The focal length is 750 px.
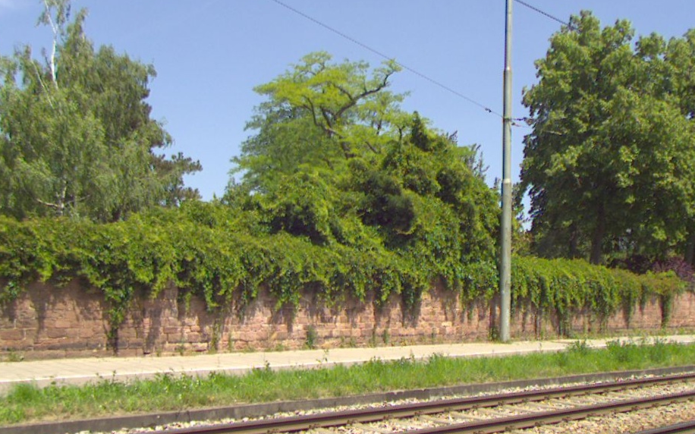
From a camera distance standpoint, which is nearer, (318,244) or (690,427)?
(690,427)

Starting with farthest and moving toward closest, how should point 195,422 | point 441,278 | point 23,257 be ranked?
point 441,278 → point 23,257 → point 195,422

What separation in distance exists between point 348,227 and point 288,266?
291 cm

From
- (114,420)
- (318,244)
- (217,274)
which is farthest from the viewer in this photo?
(318,244)

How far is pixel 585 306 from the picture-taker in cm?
2815

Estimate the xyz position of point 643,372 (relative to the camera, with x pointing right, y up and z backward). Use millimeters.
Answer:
(6333, -3220, -16252)

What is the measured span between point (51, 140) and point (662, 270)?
25.8m

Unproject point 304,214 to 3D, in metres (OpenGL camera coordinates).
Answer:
(-1.08, 0.06, -18.86)

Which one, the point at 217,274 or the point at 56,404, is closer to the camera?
the point at 56,404

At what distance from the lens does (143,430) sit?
822cm

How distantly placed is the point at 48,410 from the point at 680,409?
9084 mm

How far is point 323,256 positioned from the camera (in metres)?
18.2

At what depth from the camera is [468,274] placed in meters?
22.6

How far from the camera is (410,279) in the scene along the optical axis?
20.5 metres

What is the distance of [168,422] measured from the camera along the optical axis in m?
8.56

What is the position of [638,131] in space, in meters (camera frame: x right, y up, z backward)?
(13.80, 3.83, -37.26)

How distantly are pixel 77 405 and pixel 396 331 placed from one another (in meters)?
12.9

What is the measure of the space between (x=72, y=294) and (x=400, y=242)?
9.75 metres

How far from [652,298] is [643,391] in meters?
19.2

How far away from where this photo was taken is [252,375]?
1090 centimetres

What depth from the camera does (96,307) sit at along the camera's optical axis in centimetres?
1426

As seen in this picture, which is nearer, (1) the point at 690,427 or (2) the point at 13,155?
(1) the point at 690,427

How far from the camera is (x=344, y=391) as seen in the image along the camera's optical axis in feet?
34.8
